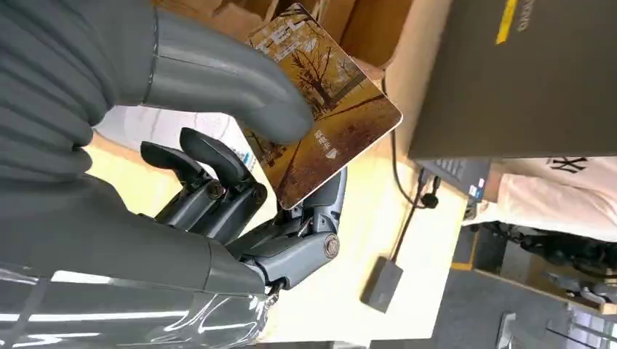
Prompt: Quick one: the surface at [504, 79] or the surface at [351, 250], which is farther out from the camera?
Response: the surface at [351, 250]

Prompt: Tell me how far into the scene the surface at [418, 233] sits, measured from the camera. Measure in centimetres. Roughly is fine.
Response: 51cm

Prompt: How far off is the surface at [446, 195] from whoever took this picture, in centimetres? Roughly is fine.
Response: 55cm

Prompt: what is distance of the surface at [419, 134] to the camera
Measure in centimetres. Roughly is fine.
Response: 45cm

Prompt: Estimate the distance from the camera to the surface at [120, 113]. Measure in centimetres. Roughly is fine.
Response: 22cm

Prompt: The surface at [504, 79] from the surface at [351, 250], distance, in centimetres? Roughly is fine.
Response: 27cm

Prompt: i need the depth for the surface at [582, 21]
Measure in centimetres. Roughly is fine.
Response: 29cm

